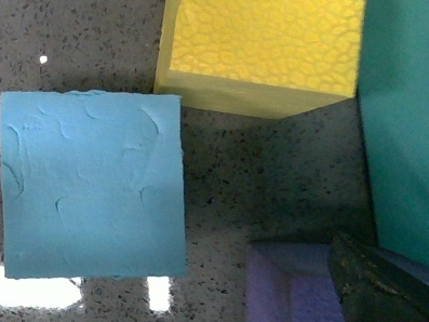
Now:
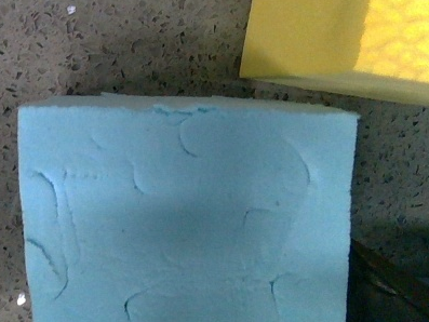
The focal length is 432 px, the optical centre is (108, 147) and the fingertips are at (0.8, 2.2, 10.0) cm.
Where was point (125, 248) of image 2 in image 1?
[56, 169]
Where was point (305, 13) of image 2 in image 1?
[165, 50]
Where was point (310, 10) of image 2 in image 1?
[166, 47]
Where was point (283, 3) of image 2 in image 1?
[162, 48]
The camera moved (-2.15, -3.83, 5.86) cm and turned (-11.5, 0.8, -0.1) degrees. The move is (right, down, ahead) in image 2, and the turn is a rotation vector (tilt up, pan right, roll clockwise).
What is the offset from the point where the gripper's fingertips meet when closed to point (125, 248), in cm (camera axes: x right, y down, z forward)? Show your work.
Same point in image 1: (56, 169)
Lens distortion: small
Corrected for the turn = (56, 169) rotated by (11.5, -0.8, 0.1) degrees = (49, 82)
Parallax in y = 82 - 248 = -166 px
Pixels from centre = 82 - 147 = -65 px
Depth = (focal length * move down - pixels from centre * move ahead) / parallax = (432 * (-3.83) - (-65) * 5.86) / (-166) = (-1654.56 - (-380.9)) / (-166) = -1273.66 / (-166) = 7.7 cm
Right of the camera = (x - centre x) * depth / focal length = (125 - 108) * 7.7 / 432 = 0.3 cm
Down from the camera = (y - centre y) * depth / focal length = (248 - 147) * 7.7 / 432 = 1.8 cm
Offset = (right, down, depth) - fingertips = (0.3, 1.8, 7.7) - (0.8, 2.2, 10.0) = (-0.5, -0.4, -2.3) cm
Between the fingers? maybe
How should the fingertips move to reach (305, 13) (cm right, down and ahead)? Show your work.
Same point in image 1: (165, 50)
Lens distortion: small
Corrected for the turn = (165, 50) rotated by (11.5, -0.8, 0.1) degrees = (163, -46)
Parallax in x = 163 - 305 = -142 px
Pixels from centre = 163 - 108 = 55 px
Depth = (focal length * move right - pixels from centre * move ahead) / parallax = (432 * (-2.15) - 55 * 5.86) / (-142) = (-928.8 - 322.3) / (-142) = -1251.1 / (-142) = 8.8 cm
Right of the camera = (x - centre x) * depth / focal length = (305 - 108) * 8.8 / 432 = 4.0 cm
Down from the camera = (y - centre y) * depth / focal length = (13 - 147) * 8.8 / 432 = -2.7 cm
Offset = (right, down, depth) - fingertips = (4.0, -2.7, 8.8) - (0.8, 2.2, 10.0) = (3.2, -4.9, -1.2) cm
Between the fingers? no
